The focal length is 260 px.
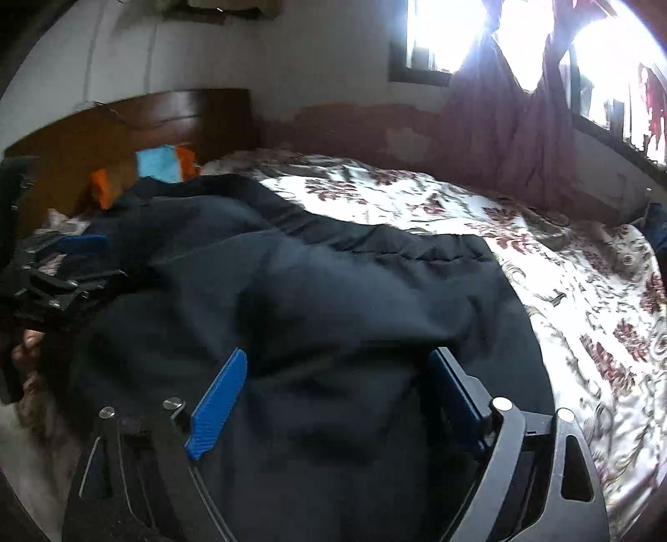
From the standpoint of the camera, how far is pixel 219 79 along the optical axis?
3.337 ft

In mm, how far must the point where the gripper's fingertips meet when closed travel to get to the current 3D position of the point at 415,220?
435

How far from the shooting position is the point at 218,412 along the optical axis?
8.2 centimetres

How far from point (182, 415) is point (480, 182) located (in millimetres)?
1125

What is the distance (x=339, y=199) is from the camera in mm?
537

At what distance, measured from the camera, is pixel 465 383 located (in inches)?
3.36

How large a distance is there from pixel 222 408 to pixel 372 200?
555 mm

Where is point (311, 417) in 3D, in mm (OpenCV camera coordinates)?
(-12, 65, 110)

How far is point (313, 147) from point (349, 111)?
0.267 metres

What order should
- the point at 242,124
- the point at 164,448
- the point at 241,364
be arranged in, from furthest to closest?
the point at 242,124, the point at 241,364, the point at 164,448

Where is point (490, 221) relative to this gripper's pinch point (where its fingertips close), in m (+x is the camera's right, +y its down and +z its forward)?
(0.383, -0.186, 0.416)

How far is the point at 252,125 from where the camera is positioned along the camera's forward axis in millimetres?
1305

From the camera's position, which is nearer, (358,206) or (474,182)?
(358,206)

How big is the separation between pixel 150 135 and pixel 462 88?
1.343 metres

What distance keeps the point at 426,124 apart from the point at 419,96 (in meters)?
0.129

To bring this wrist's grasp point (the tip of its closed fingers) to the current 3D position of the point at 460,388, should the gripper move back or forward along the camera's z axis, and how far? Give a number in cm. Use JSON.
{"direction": "back", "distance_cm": 4.5}

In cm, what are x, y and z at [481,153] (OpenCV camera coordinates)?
(58.3, -51.6, 81.8)

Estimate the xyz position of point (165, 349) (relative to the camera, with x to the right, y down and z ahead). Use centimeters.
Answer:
(-10.4, 4.1, 12.7)

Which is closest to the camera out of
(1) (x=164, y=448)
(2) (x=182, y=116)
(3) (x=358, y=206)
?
(1) (x=164, y=448)

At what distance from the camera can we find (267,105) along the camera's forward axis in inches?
45.32

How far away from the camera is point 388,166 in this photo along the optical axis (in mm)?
1042

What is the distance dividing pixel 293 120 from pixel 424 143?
0.682 meters

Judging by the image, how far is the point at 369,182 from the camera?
713 mm

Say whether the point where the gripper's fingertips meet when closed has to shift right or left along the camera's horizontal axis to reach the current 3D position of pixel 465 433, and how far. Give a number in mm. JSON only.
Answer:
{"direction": "right", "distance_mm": 45}

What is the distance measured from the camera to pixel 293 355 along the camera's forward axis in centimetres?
13.0

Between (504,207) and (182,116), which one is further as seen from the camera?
(182,116)
